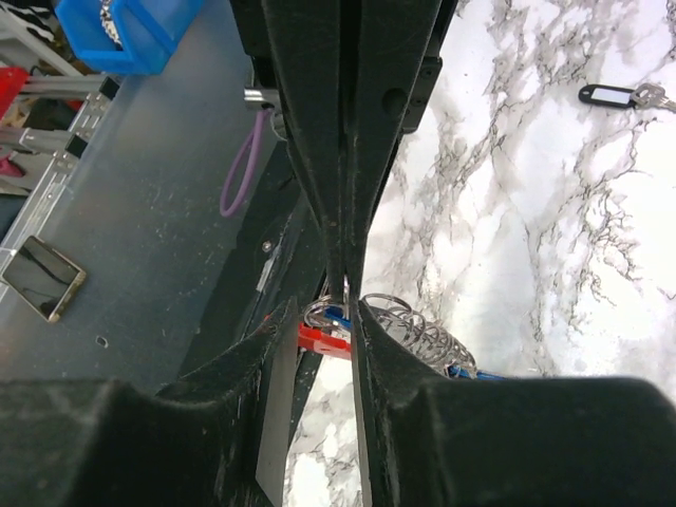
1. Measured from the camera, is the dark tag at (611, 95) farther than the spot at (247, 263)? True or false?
False
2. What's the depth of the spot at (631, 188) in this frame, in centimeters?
Approximately 33.7cm.
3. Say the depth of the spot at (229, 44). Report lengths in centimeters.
Around 62.2cm.
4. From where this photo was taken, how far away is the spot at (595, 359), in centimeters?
About 30.3cm.
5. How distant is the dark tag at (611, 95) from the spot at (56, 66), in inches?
Around 80.4in, point to point.
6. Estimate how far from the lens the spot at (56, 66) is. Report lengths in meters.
The camera is 1.692m from the spot at (56, 66).
